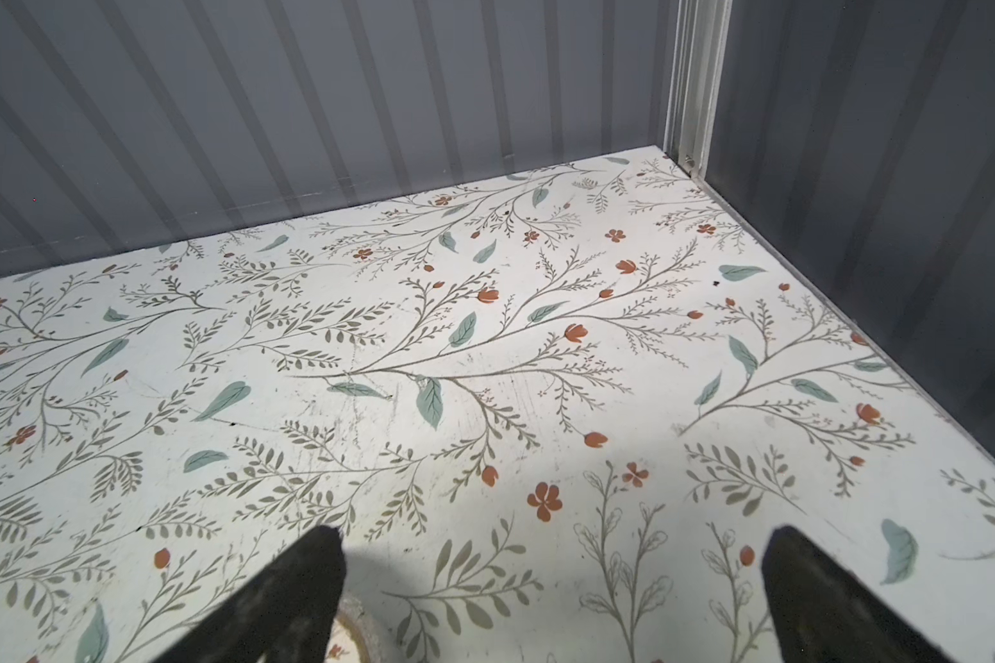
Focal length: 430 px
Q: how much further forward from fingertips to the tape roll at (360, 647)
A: 23 millimeters
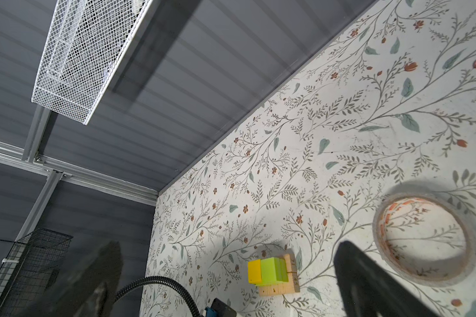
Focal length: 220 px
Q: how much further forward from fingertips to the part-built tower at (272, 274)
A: 142 millimeters
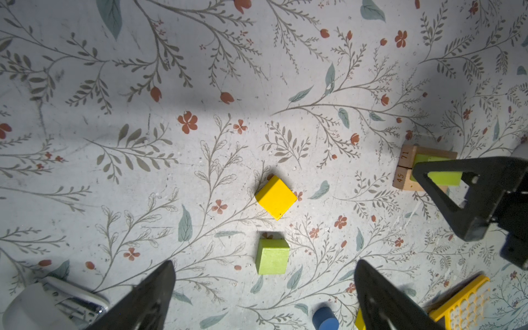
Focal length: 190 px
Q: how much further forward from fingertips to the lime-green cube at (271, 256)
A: 71 millimeters
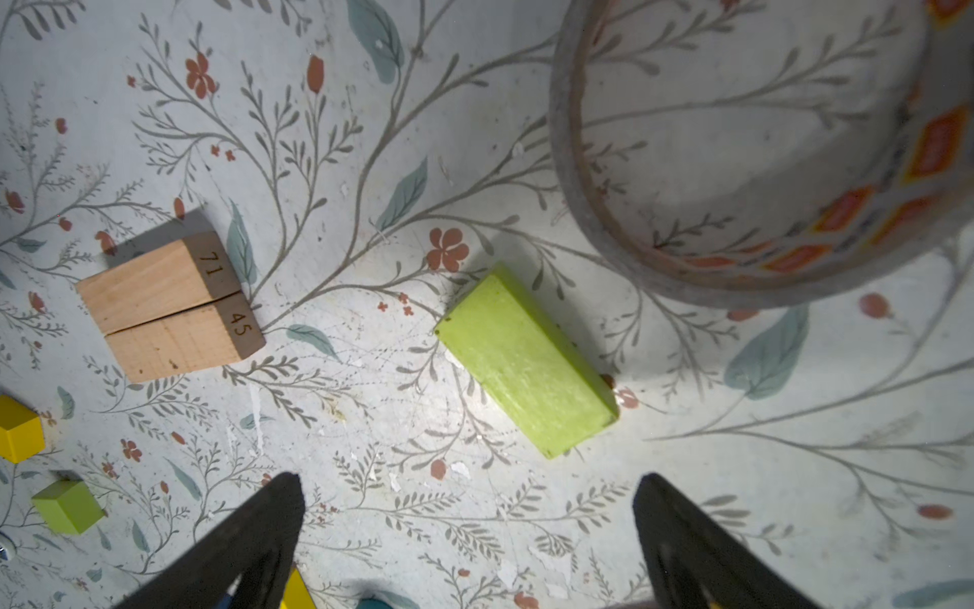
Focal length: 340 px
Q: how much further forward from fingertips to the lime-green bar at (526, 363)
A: 28 millimeters
